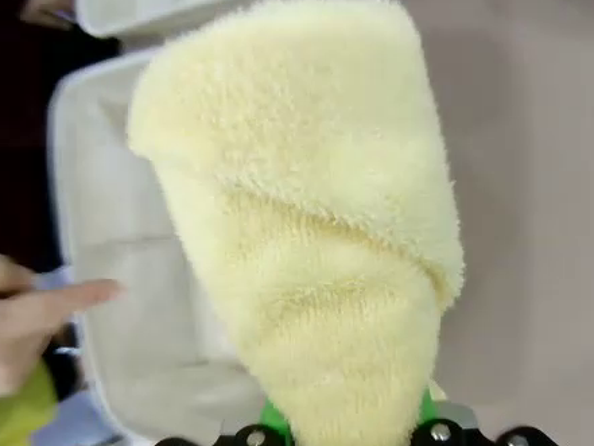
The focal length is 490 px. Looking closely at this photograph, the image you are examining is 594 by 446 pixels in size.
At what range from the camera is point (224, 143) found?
8.7 cm

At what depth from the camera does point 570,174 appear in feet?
1.022

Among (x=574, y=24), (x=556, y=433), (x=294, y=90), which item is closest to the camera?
(x=294, y=90)

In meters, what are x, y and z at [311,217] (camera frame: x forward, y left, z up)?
(0.090, -0.003, 0.001)

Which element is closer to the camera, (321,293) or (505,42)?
(321,293)

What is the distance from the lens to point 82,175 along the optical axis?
35.3 centimetres

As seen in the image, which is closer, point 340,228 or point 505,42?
point 340,228

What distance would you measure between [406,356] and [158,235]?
36.4 cm

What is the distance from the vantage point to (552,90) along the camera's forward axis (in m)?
0.309

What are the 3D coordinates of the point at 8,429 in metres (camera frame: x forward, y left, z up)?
(1.384, 1.018, -0.692)

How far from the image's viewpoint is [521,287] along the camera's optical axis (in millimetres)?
337

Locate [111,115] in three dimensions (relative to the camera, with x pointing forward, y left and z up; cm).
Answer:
(37.3, 15.2, 8.8)

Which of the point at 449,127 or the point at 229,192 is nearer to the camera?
the point at 229,192

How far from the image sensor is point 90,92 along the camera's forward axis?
337 mm

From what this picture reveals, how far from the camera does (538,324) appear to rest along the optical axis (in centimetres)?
33.4

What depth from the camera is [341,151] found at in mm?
87

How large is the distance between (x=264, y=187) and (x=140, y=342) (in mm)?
361

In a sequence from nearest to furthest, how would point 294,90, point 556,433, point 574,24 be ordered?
1. point 294,90
2. point 574,24
3. point 556,433

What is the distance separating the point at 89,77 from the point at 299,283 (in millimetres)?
288

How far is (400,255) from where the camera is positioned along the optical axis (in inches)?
3.66

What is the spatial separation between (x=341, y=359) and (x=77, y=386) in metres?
2.060

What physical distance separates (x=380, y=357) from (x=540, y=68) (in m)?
0.302
